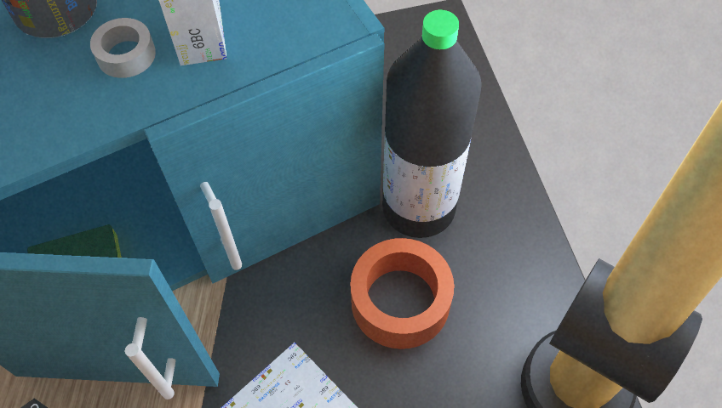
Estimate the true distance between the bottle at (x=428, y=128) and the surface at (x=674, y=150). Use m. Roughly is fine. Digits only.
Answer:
1.26
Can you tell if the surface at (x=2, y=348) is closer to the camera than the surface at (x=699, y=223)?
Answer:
no
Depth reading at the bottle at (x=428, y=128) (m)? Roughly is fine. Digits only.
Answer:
0.69
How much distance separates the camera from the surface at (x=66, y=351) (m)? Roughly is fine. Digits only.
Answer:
0.71
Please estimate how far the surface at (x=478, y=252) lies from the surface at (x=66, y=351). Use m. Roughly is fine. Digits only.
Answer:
0.45
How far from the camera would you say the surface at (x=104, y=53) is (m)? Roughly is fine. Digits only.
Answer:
0.62
